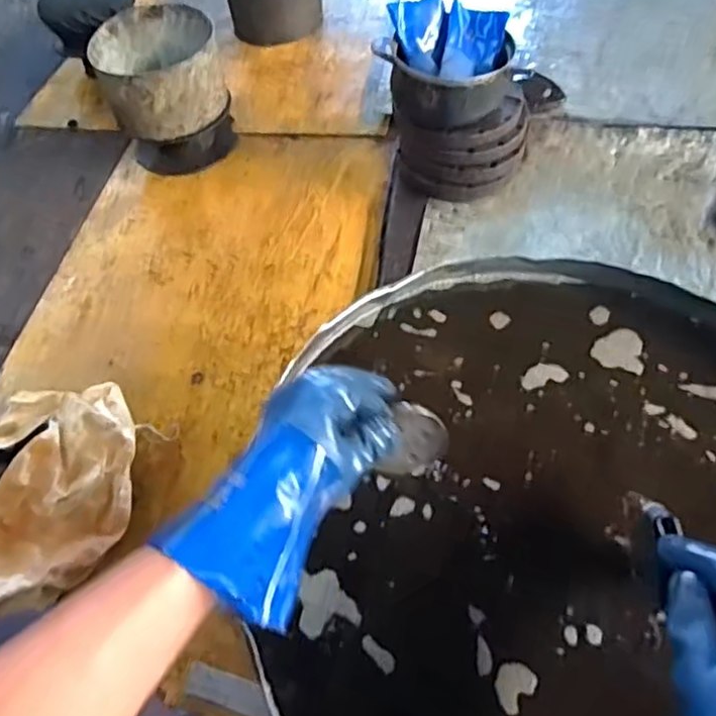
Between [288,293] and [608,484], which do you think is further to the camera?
[288,293]

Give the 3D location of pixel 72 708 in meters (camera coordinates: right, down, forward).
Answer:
(-0.162, 0.194, 0.400)

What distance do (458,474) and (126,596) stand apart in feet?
1.123

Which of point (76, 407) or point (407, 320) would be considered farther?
point (76, 407)

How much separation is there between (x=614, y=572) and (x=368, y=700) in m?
0.230

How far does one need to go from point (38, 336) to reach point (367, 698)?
982mm

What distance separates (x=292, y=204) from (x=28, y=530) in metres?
0.822

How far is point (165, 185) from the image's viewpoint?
1518mm

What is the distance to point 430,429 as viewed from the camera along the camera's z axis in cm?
57.5

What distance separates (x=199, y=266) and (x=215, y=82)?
1.405 ft

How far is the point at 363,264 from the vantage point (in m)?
1.350

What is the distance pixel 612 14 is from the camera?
1.830 meters

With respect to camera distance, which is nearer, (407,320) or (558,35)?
(407,320)

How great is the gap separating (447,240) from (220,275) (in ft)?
1.523

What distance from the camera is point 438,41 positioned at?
4.142 feet

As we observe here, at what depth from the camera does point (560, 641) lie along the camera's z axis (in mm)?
593

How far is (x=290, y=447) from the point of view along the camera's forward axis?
0.497m

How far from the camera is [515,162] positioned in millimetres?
1435

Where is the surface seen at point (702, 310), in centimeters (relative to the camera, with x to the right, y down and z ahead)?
(36.9, -5.6, 76.4)

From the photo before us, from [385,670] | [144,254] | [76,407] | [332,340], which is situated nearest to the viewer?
[385,670]

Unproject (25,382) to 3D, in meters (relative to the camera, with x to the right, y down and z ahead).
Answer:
(-0.610, 0.042, 1.211)

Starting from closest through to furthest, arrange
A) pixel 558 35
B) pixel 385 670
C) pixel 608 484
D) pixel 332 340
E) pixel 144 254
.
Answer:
pixel 385 670 → pixel 608 484 → pixel 332 340 → pixel 144 254 → pixel 558 35

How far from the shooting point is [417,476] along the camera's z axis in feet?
2.204
